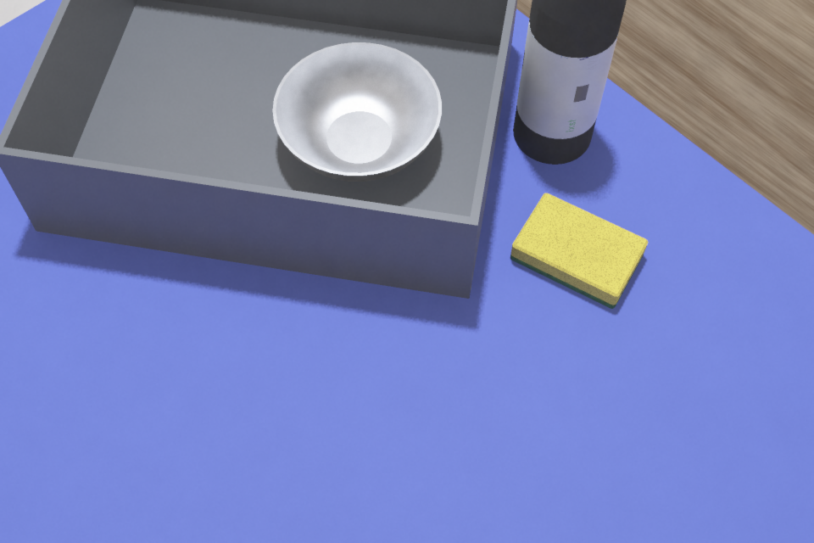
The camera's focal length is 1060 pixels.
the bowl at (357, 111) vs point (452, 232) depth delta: 0.18 metres
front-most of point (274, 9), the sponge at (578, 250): the sponge at (578, 250)
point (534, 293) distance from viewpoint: 0.94 metres
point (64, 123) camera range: 0.98 metres
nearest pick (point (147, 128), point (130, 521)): point (130, 521)
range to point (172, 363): 0.90 metres
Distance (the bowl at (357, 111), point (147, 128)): 0.20 metres
